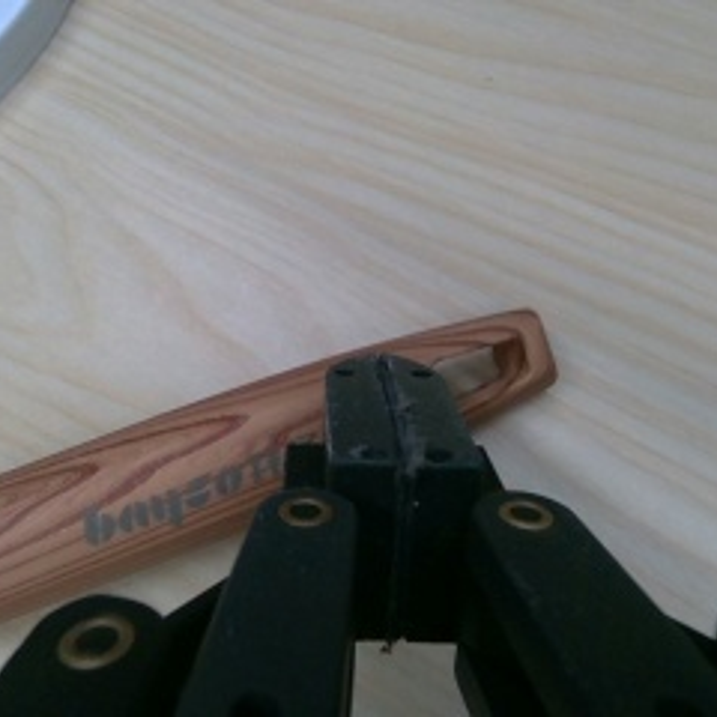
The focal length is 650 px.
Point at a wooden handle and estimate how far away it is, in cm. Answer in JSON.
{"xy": [70, 521], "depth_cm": 9.4}
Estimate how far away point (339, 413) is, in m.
0.09
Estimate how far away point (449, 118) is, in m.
0.16
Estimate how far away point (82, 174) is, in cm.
15.3
